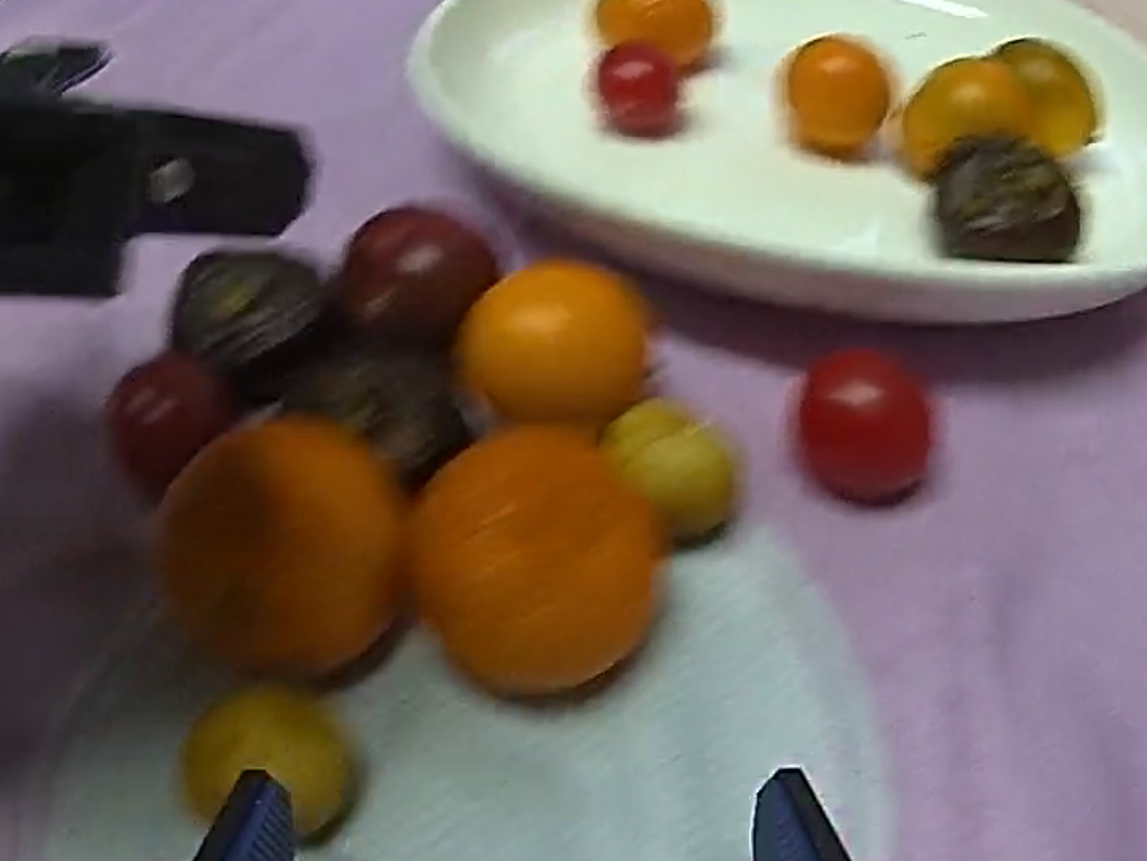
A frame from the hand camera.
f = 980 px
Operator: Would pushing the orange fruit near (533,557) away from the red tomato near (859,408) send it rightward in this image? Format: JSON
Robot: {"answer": "no"}
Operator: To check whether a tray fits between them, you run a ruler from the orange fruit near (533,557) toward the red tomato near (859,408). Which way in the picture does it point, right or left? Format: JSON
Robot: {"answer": "right"}
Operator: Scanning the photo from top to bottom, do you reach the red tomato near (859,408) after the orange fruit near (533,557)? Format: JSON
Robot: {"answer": "no"}
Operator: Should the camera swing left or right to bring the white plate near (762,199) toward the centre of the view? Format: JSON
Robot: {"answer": "right"}
